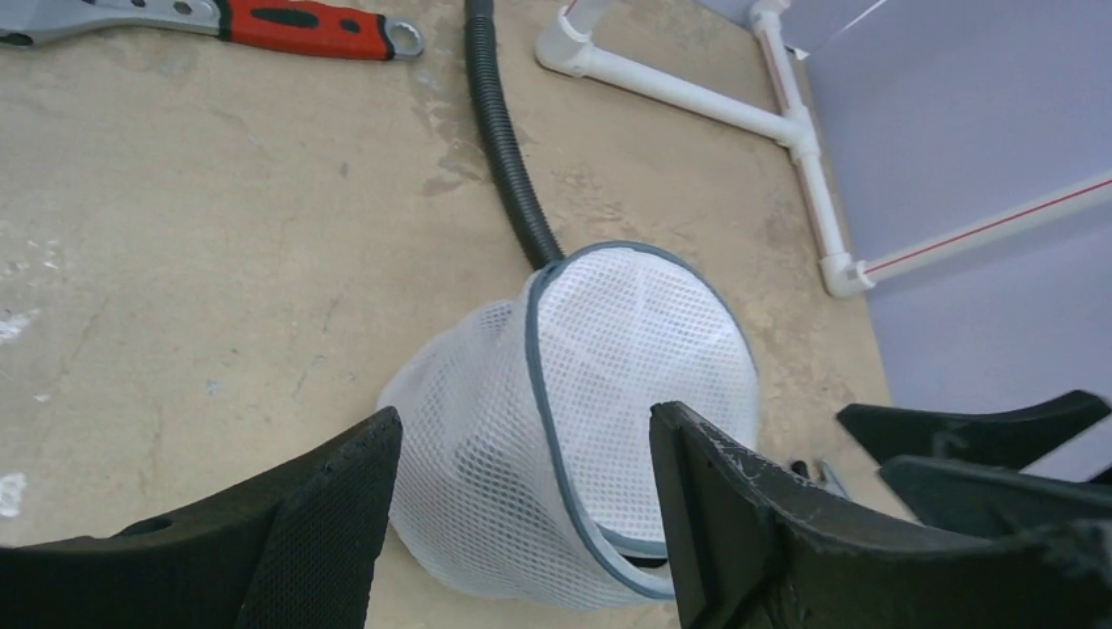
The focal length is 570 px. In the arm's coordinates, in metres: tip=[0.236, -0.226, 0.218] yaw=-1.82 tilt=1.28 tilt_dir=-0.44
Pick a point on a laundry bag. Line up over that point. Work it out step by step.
Laundry bag: at (522, 396)
Going straight down, the gripper lands at: (342, 483)
Offset right in the picture ≈ 0.037 m
Offset up in the picture ≈ 0.026 m
Picture right, in the arm's axes = (cos(yaw), sin(yaw)) = (cos(-1.82), sin(-1.82)) = (-0.247, -0.969)
Picture up, in the arm's axes = (-sin(yaw), cos(yaw)) = (0.969, -0.247)
Move = offset right × picture right + offset up × picture up = 0.037 × (-0.247, -0.969) + 0.026 × (0.969, -0.247) = (0.016, -0.042) m
New position = tip + move = (0.236, -0.226) + (0.016, -0.042) = (0.252, -0.268) m
Length of the move = √(0.016² + (-0.042)²) = 0.045 m
Lined up to begin with (within 0.02 m)? 0.045 ≥ 0.02, so no
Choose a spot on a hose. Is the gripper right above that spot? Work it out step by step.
Hose: at (480, 42)
Going straight down, the gripper lands at: (342, 483)
Offset right in the picture ≈ 0.046 m
Offset up in the picture ≈ 0.327 m
Picture right, in the arm's axes = (cos(yaw), sin(yaw)) = (cos(-1.82), sin(-1.82)) = (-0.247, -0.969)
Picture up, in the arm's axes = (-sin(yaw), cos(yaw)) = (0.969, -0.247)
Move = offset right × picture right + offset up × picture up = 0.046 × (-0.247, -0.969) + 0.327 × (0.969, -0.247) = (0.306, -0.125) m
New position = tip + move = (0.236, -0.226) + (0.306, -0.125) = (0.542, -0.351) m
Length of the move = √(0.306² + (-0.125)²) = 0.331 m
Lined up (within 0.02 m)? 0.331 ≥ 0.02, so no
